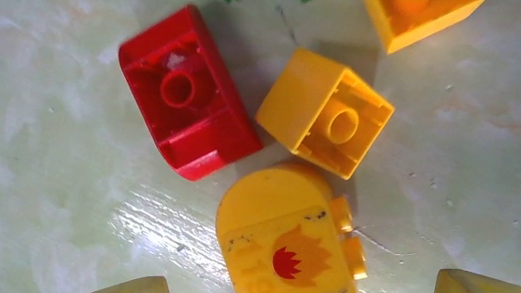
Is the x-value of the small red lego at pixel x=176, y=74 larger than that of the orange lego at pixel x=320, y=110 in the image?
no
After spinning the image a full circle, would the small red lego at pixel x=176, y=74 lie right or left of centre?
left
